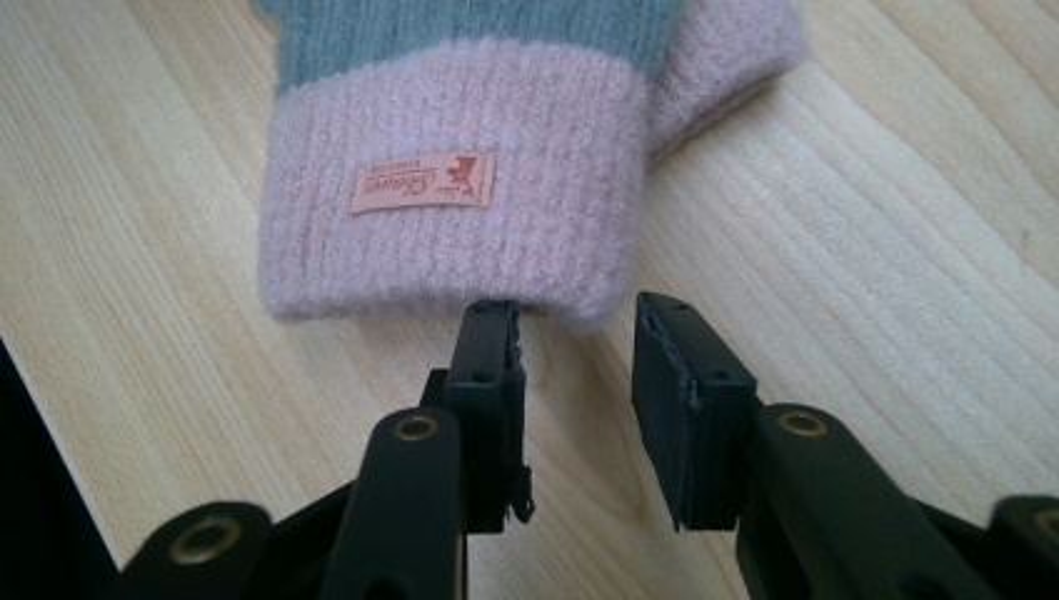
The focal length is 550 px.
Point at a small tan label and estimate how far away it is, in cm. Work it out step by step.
Location: (430, 181)
Opposite edges: (356, 186), (491, 178)
Span in pixels = √((491 − 356)² + (186 − 178)²) = 135 px
Actual span ≈ 2.8 cm
Distance = focal length × actual span / span in pixels = 550 × 2.8 / 135 = 11.4 cm
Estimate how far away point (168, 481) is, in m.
0.140
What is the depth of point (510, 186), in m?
0.104
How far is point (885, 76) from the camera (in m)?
0.126
